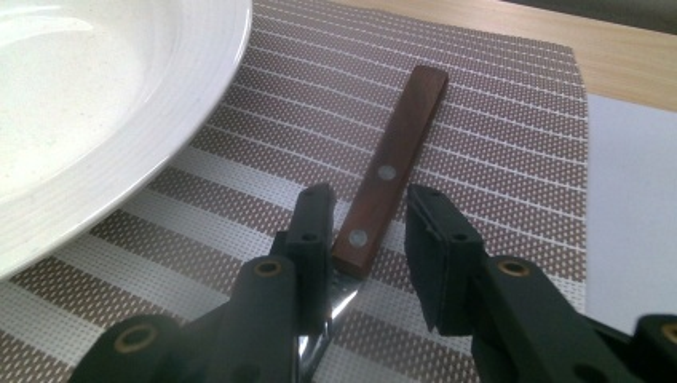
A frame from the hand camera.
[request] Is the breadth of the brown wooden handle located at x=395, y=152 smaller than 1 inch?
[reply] Yes
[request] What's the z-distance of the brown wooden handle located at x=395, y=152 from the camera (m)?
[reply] 0.112 metres
